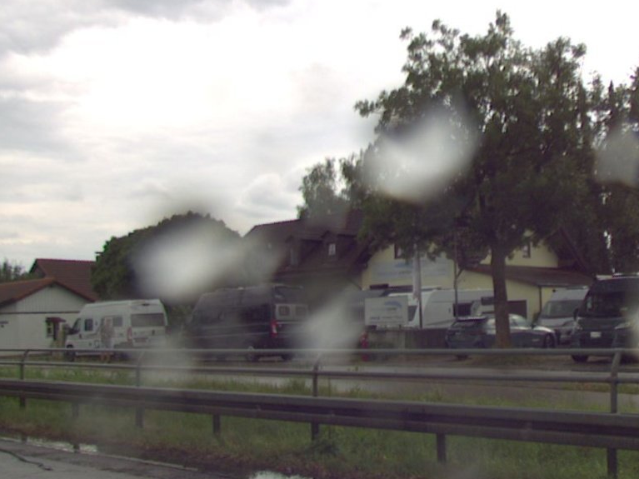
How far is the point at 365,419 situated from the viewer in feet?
29.4

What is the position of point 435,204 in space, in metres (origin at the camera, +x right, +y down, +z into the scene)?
(3.33, -0.96, 23.64)

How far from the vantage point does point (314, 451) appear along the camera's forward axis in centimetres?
982

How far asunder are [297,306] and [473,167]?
1057 cm

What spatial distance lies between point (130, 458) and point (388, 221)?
1647 centimetres

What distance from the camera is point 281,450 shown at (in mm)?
10070

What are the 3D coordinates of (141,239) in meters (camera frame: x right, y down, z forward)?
(-8.47, 0.05, 41.02)

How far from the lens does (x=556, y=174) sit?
22016 mm

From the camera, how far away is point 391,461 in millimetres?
8931

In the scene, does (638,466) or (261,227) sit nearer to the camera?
(638,466)

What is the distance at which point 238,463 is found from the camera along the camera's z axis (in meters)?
9.47

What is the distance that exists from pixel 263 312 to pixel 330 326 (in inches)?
157

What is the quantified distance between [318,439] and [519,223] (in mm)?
16376

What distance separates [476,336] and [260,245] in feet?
91.6

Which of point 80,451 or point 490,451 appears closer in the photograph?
point 490,451

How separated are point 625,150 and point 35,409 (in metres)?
17.9

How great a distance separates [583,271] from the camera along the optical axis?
46.6m

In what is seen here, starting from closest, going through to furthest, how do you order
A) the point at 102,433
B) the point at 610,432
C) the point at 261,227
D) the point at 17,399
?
the point at 610,432 < the point at 102,433 < the point at 17,399 < the point at 261,227

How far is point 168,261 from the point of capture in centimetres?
4075

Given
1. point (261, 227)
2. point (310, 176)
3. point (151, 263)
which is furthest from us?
point (310, 176)

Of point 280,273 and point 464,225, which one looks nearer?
point 464,225

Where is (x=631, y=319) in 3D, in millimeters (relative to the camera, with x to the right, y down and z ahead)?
(8803, 2153, 22748)

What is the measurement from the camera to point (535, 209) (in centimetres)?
2182
